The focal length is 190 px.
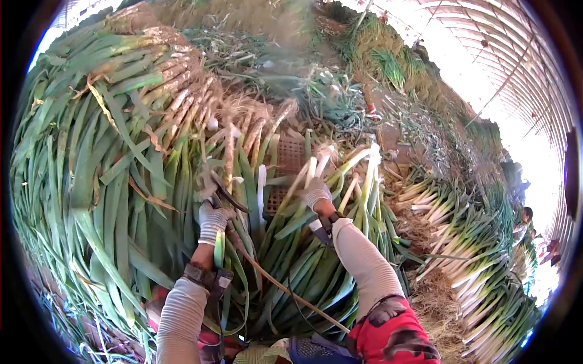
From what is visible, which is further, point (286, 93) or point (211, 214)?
point (286, 93)

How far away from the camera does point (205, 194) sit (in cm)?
37.2

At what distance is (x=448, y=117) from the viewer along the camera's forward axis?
2.373 metres

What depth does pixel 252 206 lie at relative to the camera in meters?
0.552

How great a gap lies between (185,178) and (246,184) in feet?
0.628

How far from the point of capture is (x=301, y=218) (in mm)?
537

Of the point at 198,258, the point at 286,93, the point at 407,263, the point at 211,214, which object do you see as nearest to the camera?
the point at 198,258

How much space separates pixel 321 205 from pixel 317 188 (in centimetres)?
7.3

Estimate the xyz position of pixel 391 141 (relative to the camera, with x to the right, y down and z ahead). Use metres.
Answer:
(0.902, -0.316, 1.563)

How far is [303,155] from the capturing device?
2.516 ft

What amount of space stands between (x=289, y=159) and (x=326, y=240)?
0.404 m

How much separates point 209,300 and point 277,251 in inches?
10.44

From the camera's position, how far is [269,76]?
52.21 inches

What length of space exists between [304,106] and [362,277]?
1.220m

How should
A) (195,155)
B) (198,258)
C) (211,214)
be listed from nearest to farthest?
(198,258) → (211,214) → (195,155)

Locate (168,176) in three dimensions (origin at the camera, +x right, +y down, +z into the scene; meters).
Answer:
(-0.308, 0.005, 0.381)

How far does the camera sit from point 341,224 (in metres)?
0.402

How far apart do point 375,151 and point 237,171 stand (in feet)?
2.041

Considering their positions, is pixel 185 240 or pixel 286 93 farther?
pixel 286 93

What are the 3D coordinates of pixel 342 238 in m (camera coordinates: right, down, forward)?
(0.107, 0.143, 0.392)

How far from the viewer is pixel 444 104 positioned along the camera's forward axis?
2503 millimetres

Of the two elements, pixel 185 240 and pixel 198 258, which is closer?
pixel 198 258

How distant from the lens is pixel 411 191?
1096 millimetres
